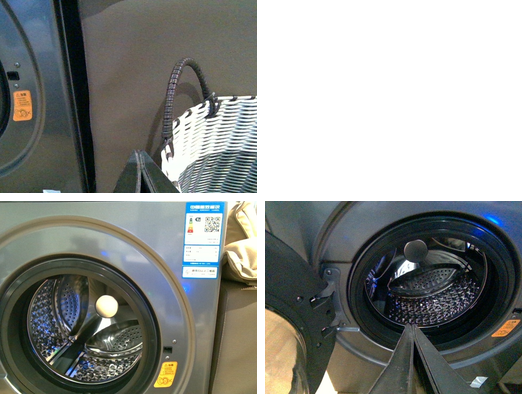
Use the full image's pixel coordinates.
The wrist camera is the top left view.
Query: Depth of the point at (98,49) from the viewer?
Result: 13.5 inches.
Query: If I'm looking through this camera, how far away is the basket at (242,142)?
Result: 16.0 inches.
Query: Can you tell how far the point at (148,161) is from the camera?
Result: 3.4 inches.
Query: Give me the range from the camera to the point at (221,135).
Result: 15.5 inches.
